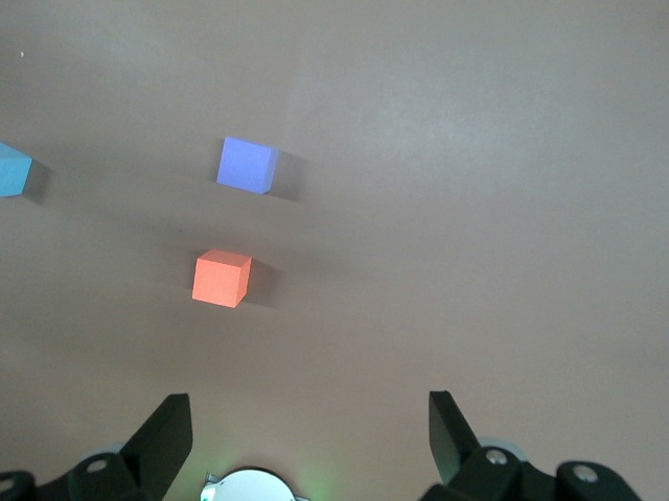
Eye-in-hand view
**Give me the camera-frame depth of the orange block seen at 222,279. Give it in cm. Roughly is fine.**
It's 55 cm away.

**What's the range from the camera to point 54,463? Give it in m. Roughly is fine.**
Close to 0.71 m.

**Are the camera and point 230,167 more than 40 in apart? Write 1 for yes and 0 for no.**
0

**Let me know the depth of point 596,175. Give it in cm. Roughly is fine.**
About 55 cm.

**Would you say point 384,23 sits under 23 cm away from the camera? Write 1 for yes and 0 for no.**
0

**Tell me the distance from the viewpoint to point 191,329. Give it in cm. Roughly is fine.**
I'd say 64 cm.

